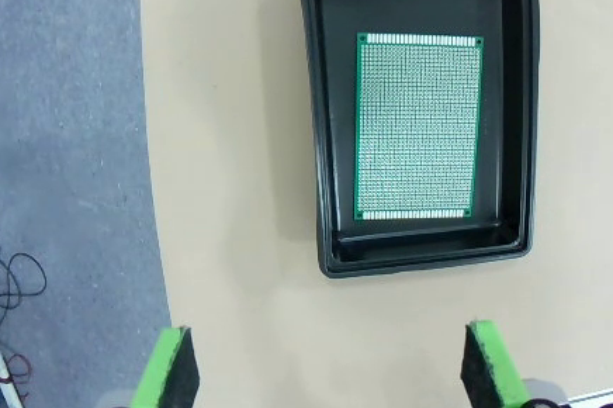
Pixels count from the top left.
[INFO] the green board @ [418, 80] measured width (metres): 0.080
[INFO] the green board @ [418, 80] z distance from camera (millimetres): 306
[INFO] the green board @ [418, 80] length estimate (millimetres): 118
